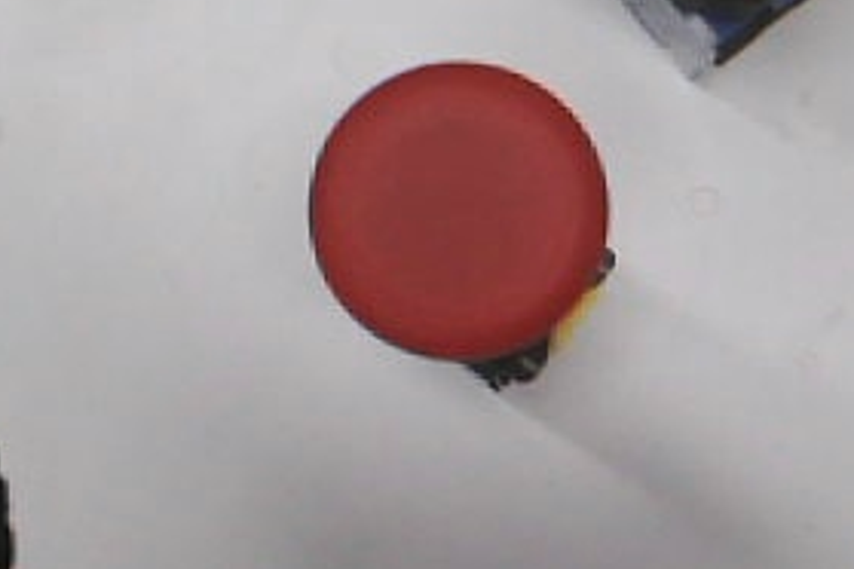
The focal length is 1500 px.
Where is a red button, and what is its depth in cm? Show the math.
Pixel: (460, 178)
Endpoints: (310, 212), (607, 212)
Apparent span = 607 - 310 = 297 px
Physical span ≈ 3.7 cm
Distance = focal length × physical span / apparent span = 1500 × 3.7 / 297 = 18.7 cm
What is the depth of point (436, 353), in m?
0.186
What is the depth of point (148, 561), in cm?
25.4
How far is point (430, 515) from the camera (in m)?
0.254
